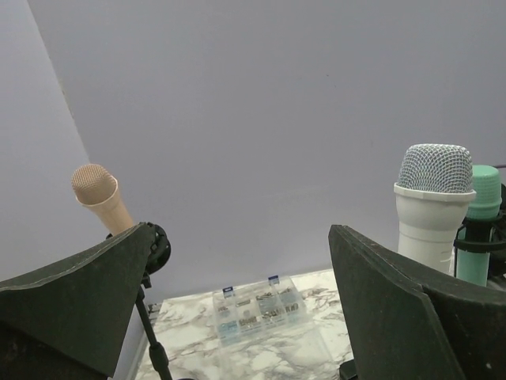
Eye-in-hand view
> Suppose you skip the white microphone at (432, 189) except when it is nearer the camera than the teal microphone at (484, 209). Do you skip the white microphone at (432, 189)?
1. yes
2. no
2
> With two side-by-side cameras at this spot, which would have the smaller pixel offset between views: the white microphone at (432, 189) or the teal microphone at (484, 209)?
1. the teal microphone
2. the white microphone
1
